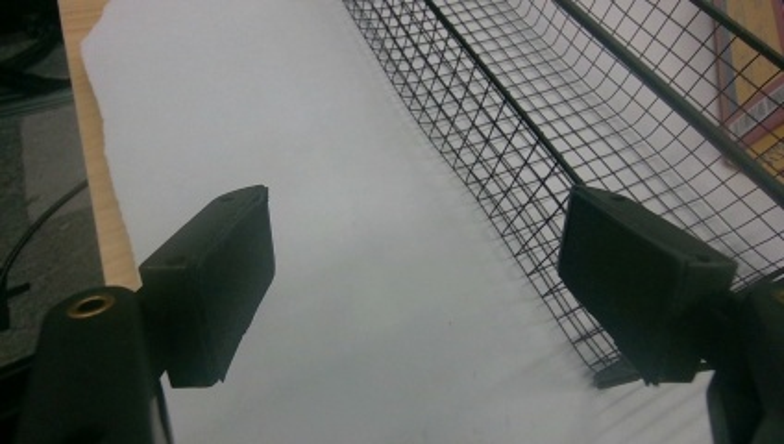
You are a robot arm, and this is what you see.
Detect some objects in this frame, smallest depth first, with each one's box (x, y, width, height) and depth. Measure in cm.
1. white paper sheet: [83, 0, 627, 444], 20.6 cm
2. black wire mesh basket: [344, 0, 440, 372], 27.4 cm

